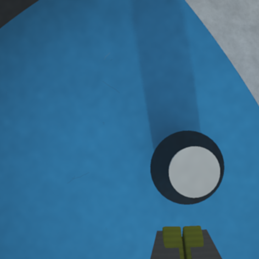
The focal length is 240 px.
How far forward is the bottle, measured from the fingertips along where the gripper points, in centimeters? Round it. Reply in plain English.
The bottle: 5 centimeters.
